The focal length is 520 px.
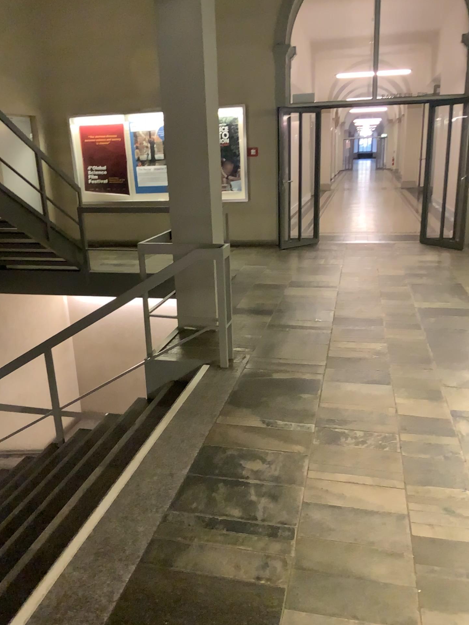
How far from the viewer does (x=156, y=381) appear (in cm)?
404

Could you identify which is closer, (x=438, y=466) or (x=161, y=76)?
(x=438, y=466)

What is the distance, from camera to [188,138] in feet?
13.9

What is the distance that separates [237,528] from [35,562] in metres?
0.90

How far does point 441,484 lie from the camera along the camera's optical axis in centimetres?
244

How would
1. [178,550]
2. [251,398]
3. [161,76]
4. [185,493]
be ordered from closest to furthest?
[178,550] → [185,493] → [251,398] → [161,76]

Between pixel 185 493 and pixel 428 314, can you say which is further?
pixel 428 314

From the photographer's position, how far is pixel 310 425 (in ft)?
9.91

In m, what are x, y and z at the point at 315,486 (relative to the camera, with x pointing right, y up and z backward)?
(0.38, -0.82, -2.46)

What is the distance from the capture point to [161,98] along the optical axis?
4234 millimetres

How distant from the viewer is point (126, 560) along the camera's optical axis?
6.74 feet

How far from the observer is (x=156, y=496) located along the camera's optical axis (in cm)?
243

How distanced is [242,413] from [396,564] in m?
1.38

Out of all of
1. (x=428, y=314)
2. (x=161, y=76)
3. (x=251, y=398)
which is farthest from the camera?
(x=428, y=314)

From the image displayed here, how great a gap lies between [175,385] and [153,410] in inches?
16.2

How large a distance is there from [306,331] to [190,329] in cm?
100

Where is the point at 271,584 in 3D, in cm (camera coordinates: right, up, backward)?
(14, -99, -192)

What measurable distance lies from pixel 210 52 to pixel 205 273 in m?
1.79

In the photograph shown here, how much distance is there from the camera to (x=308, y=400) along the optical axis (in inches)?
131

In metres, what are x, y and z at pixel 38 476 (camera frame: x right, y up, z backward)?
(-1.34, -1.13, -3.59)

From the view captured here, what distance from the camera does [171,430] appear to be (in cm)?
302

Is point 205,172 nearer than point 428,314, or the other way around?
point 205,172

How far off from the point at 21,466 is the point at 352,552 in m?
3.06
